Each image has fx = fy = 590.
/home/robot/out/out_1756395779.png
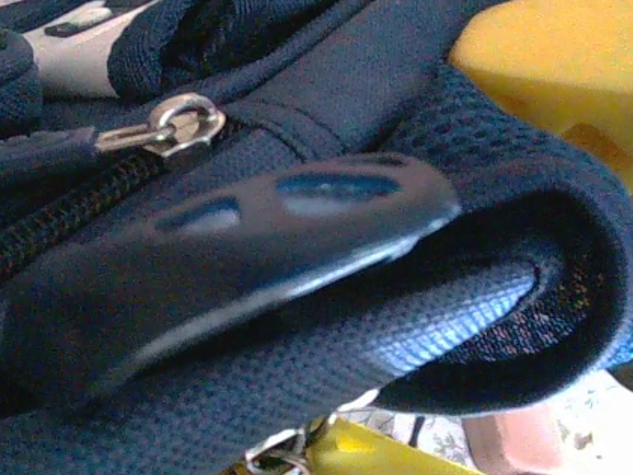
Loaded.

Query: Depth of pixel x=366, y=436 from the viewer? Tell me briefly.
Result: It's 8.3 centimeters away.
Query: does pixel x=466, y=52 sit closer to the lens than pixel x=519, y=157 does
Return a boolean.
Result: False
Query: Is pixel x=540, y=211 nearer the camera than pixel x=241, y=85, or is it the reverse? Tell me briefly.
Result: I'd say pixel x=540, y=211.
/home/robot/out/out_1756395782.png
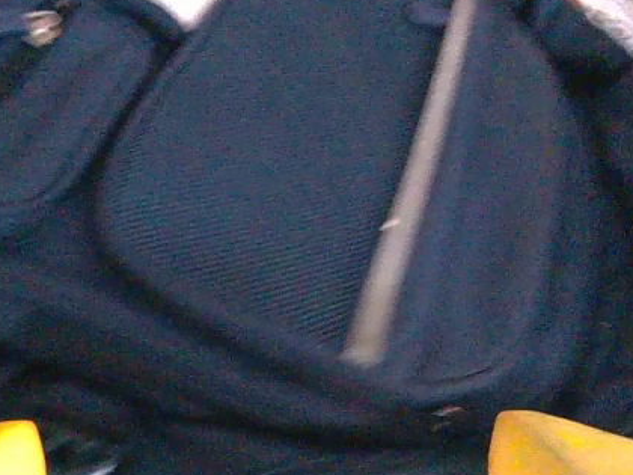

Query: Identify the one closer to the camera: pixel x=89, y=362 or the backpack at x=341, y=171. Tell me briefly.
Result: Closer: pixel x=89, y=362
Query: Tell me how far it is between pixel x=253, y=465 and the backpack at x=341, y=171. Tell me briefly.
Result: Around 11.2 centimeters, point to point.
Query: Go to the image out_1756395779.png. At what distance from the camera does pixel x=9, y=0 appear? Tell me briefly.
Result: About 38.8 centimeters.
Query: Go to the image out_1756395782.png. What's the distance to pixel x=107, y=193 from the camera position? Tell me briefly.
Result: Somewhere near 17.4 centimeters.
